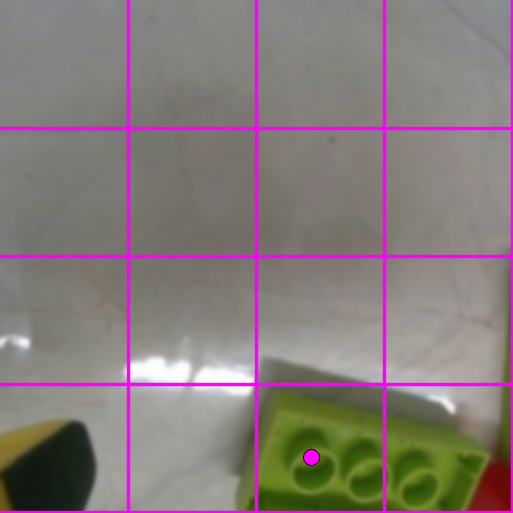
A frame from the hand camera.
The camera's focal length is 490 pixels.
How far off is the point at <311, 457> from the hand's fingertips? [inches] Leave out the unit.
1.5
